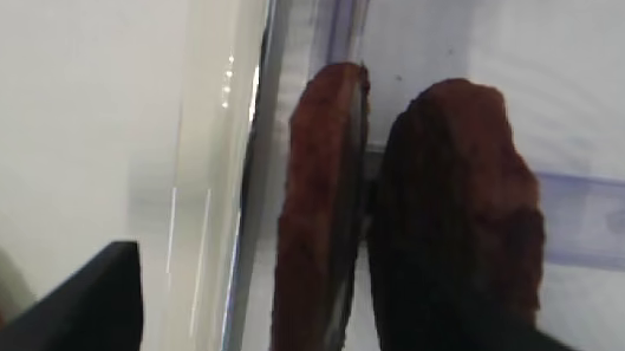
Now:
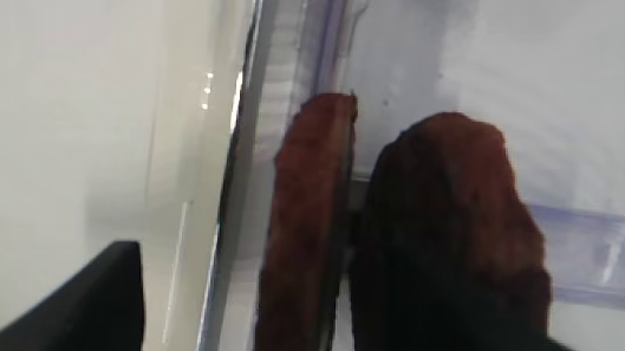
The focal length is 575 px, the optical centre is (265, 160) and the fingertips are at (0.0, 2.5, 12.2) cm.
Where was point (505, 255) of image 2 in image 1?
[501, 197]
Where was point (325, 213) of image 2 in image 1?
[335, 162]
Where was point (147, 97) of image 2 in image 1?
[173, 81]
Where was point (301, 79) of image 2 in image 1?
[317, 58]
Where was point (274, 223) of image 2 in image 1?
[290, 177]
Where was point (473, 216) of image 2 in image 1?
[472, 166]
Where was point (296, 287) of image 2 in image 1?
[310, 228]
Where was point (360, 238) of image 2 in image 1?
[377, 204]
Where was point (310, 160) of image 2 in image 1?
[320, 117]
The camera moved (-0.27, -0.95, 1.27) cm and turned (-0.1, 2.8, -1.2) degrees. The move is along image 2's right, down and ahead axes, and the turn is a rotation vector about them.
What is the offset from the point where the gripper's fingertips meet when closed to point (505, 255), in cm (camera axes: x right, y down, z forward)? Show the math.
Match in image 1: (501, 197)
Lens distortion: small
With the camera's turn undone = (501, 197) rotated by (0.1, -2.8, 1.2) degrees = (468, 200)
Shift in y = 200 - 255 = -55 px
Pixels from centre = 200 - 160 = 40 px
Depth = (focal length * move down - pixels from centre * move ahead) / shift = (575 * (-0.95) - 40 * 1.27) / (-55) = (-546.25 - 50.8) / (-55) = -597.05 / (-55) = 10.9 cm
Right of the camera = (x - centre x) * depth / focal length = (505 - 265) * 10.9 / 575 = 4.5 cm
Down from the camera = (y - centre y) * depth / focal length = (255 - 160) * 10.9 / 575 = 1.8 cm
Offset = (right, down, depth) - fingertips = (4.5, 1.8, 10.9) - (0.0, 2.5, 12.2) = (4.5, -0.7, -1.3) cm
Between the fingers? maybe
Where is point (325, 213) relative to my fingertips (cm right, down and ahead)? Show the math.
Match in image 1: (335, 162)
Lens distortion: small
With the camera's turn undone = (335, 162) rotated by (0.1, -2.8, 1.2) degrees = (307, 162)
Shift in y = 162 - 213 = -51 px
Pixels from centre = 162 - 160 = 2 px
Depth = (focal length * move down - pixels from centre * move ahead) / shift = (575 * (-0.95) - 2 * 1.27) / (-51) = (-546.25 - 2.54) / (-51) = -548.79 / (-51) = 10.8 cm
Right of the camera = (x - centre x) * depth / focal length = (325 - 265) * 10.8 / 575 = 1.1 cm
Down from the camera = (y - centre y) * depth / focal length = (213 - 160) * 10.8 / 575 = 1.0 cm
Offset = (right, down, depth) - fingertips = (1.1, 1.0, 10.8) - (0.0, 2.5, 12.2) = (1.1, -1.5, -1.4) cm
Between the fingers? no
